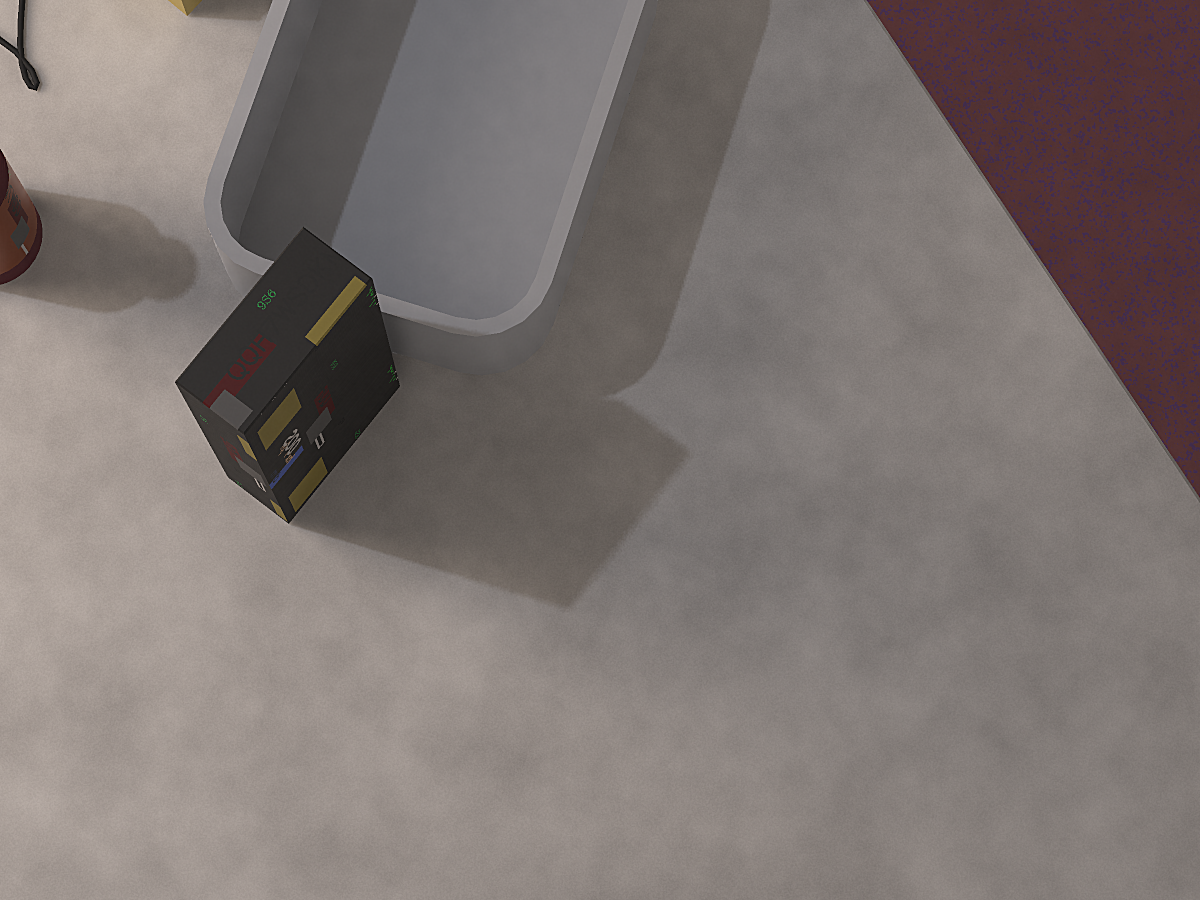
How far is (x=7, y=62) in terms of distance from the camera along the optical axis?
56.95 inches

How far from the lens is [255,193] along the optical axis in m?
1.43

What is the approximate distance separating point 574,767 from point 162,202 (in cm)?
34.7

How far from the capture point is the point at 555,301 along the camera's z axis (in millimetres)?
1392

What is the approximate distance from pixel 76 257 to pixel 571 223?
0.835 feet

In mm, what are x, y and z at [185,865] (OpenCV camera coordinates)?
(-195, 195, 1356)

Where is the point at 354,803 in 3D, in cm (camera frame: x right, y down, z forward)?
(-11.6, 16.7, 136.3)

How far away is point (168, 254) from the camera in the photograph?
56.06 inches

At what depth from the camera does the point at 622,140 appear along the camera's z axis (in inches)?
56.63

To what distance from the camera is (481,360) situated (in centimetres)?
138.3

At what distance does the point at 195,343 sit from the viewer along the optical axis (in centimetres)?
141.4

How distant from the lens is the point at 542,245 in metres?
1.42

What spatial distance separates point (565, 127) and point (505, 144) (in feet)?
0.10

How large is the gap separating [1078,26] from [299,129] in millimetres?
1161

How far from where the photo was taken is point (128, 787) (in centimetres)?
136.4

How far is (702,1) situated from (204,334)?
301mm

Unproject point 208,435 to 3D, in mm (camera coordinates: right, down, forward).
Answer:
(-176, -7, 1303)

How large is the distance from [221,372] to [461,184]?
0.25 meters
